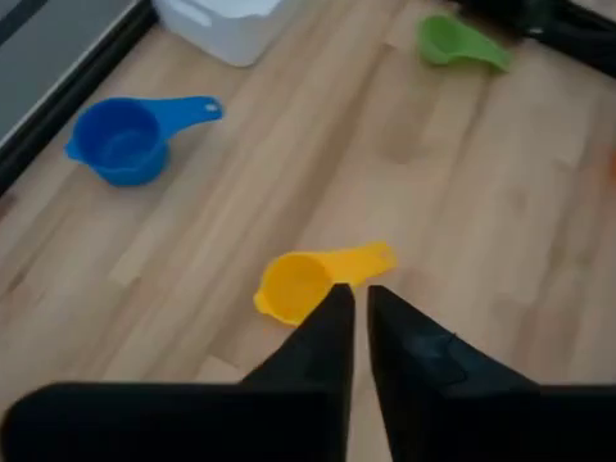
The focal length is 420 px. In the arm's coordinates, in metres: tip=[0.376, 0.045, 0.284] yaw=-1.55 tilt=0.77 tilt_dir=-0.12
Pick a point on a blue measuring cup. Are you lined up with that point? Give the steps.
Blue measuring cup: at (126, 127)
Going straight down, the gripper lands at: (297, 383)
Gap right in the image ≈ -0.185 m
Gap up in the image ≈ 0.242 m
Image right, in the arm's axes = (cos(yaw), sin(yaw)) = (cos(-1.55), sin(-1.55)) = (0.021, -1.000)
Image up, in the arm's axes = (-sin(yaw), cos(yaw)) = (1.000, 0.021)
Move = gap right × image right + gap up × image up = -0.185 × (0.021, -1.000) + 0.242 × (1.000, 0.021) = (0.238, 0.190) m
Target = tip + move = (0.376, 0.045) + (0.238, 0.190) = (0.614, 0.235) m
Distance to move = √(0.238² + 0.190²) = 0.305 m
Lined up (within 0.02 m)? 0.305 ≥ 0.02, so no
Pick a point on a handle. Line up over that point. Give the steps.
Handle: at (180, 113)
Going straight down, the gripper lands at: (297, 383)
Gap right in the image ≈ -0.125 m
Gap up in the image ≈ 0.242 m
Image right, in the arm's axes = (cos(yaw), sin(yaw)) = (cos(-1.55), sin(-1.55)) = (0.021, -1.000)
Image up, in the arm's axes = (-sin(yaw), cos(yaw)) = (1.000, 0.021)
Move = gap right × image right + gap up × image up = -0.125 × (0.021, -1.000) + 0.242 × (1.000, 0.021) = (0.239, 0.130) m
Target = tip + move = (0.376, 0.045) + (0.239, 0.130) = (0.615, 0.175) m
Distance to move = √(0.239² + 0.130²) = 0.272 m
Lined up before moving (within 0.02 m)? 0.272 ≥ 0.02, so no
